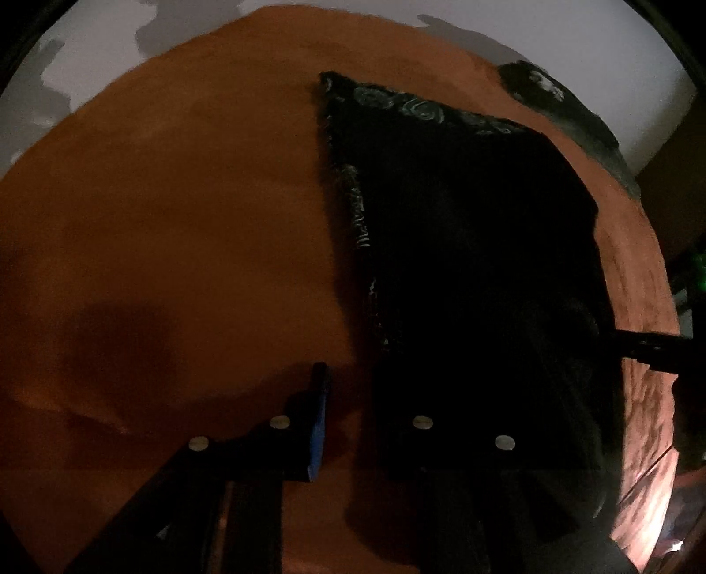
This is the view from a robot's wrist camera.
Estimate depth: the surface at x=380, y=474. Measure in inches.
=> 5.0
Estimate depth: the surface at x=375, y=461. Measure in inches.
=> 5.1
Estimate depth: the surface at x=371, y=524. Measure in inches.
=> 4.4
